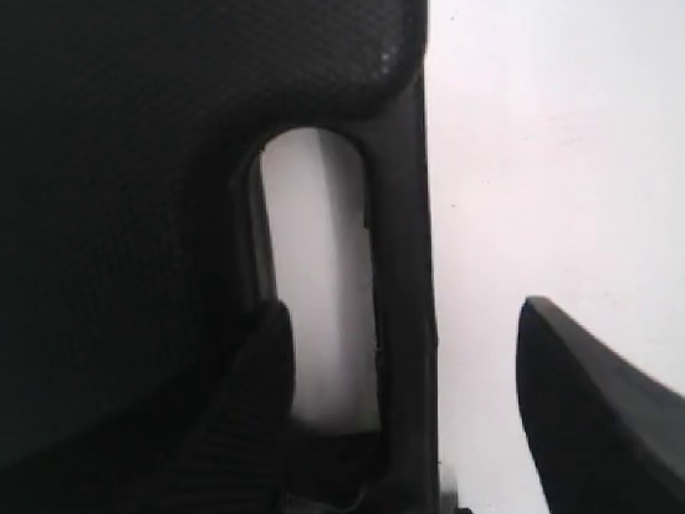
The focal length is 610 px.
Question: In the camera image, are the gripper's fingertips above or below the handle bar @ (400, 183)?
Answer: below

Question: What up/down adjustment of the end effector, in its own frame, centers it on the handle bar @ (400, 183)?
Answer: 1.3 in up

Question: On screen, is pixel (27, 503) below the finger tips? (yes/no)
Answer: yes

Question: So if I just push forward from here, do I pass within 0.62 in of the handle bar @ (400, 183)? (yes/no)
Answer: no

